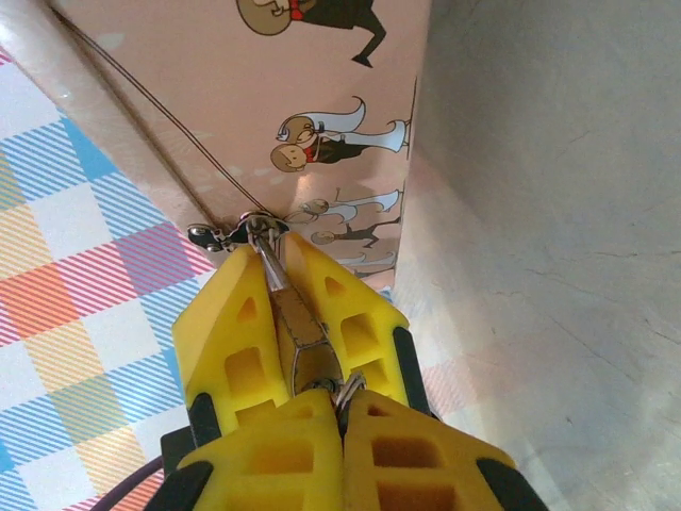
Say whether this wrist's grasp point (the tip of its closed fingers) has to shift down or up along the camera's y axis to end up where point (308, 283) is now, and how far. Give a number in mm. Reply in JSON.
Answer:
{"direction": "up", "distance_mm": 28}

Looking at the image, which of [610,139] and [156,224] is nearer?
[610,139]

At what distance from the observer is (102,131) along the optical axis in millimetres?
105

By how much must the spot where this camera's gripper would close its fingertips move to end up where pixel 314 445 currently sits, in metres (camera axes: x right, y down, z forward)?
(-0.005, -0.004, -0.024)

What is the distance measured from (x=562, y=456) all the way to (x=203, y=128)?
215 millimetres

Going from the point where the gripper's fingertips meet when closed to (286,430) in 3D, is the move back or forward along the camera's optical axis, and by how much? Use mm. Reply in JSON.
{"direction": "back", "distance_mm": 21}

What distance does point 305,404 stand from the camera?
8.2cm

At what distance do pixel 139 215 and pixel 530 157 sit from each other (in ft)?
1.854

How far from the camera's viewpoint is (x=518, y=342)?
0.205 meters

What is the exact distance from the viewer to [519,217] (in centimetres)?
16.2

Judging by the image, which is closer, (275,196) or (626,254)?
(626,254)

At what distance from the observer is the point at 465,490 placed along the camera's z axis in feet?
0.181

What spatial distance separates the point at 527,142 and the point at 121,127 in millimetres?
124

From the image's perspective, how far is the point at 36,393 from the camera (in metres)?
0.604

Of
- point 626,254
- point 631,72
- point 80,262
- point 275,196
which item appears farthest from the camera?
point 80,262

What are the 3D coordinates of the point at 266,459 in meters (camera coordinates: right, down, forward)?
(-0.012, 0.035, 0.072)

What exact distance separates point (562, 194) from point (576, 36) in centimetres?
4.6

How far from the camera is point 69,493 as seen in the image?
62.8 centimetres

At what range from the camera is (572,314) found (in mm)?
149

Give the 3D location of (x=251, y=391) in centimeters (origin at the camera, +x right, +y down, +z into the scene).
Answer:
(-2.0, 3.2, 10.0)

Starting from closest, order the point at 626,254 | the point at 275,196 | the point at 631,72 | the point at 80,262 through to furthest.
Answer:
the point at 631,72 < the point at 626,254 < the point at 275,196 < the point at 80,262

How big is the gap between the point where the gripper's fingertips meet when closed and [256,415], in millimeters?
22

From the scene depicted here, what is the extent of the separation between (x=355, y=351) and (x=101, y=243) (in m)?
0.586

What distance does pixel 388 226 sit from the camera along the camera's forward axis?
184 mm

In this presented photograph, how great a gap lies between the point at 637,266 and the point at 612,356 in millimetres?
40

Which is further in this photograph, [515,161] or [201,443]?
[515,161]

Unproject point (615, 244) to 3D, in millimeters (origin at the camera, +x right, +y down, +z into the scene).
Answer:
(78, -4, 116)
